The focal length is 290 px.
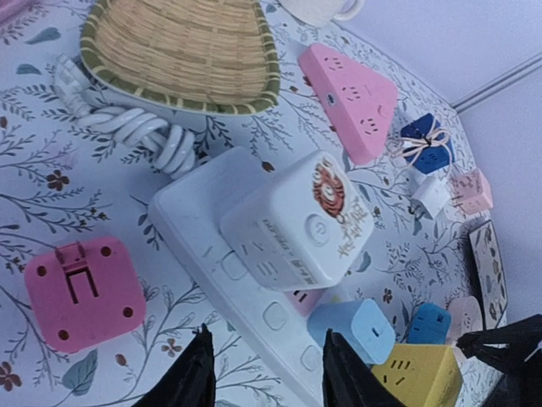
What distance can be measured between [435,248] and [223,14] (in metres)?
0.403

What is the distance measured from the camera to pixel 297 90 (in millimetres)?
300

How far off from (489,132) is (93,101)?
909 mm

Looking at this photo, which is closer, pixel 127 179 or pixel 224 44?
pixel 127 179

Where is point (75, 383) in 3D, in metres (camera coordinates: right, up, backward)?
(-0.112, -0.107, -0.118)

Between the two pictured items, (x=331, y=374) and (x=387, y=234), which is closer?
(x=331, y=374)

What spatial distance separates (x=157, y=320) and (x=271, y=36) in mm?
263

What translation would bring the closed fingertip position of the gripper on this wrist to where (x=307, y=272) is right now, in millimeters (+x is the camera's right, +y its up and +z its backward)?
(18, 18, -35)

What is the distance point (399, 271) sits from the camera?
0.300 metres

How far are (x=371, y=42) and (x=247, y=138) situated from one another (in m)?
0.446

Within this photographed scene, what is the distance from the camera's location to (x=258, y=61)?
0.245 meters

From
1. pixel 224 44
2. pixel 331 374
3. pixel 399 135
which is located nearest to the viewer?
pixel 331 374

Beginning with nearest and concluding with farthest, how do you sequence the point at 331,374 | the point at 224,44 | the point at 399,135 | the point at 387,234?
the point at 331,374, the point at 224,44, the point at 387,234, the point at 399,135

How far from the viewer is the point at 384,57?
1.599 ft

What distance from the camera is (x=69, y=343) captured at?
115mm

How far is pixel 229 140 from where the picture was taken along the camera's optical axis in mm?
231

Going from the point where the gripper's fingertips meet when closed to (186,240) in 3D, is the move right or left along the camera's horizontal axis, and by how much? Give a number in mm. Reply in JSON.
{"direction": "left", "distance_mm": 46}

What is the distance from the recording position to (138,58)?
0.193m

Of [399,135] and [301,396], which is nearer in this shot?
[301,396]

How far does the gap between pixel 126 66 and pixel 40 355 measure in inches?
7.91

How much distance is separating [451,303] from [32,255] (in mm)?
474

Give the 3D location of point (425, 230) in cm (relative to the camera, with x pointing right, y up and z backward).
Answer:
(21.9, -4.3, -36.0)

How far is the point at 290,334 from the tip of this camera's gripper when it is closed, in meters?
0.086

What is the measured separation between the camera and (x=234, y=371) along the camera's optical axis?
17.2 cm

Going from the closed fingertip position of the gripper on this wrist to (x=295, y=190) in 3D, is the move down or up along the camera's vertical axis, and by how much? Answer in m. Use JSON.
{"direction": "up", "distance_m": 0.056}

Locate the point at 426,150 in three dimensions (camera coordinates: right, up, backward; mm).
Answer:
(220, 68, -357)

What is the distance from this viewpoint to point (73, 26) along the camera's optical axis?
0.586 feet
